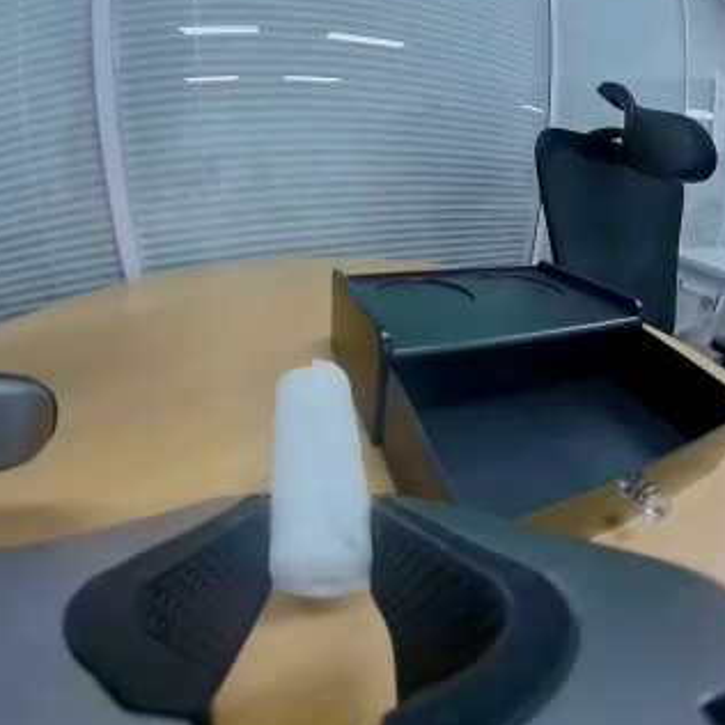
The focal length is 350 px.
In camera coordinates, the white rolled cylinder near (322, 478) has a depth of 11.2 cm.
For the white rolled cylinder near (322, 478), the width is 3.3 cm.
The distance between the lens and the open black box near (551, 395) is 23.9 cm.
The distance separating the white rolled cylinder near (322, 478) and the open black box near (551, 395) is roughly 22.2 cm.
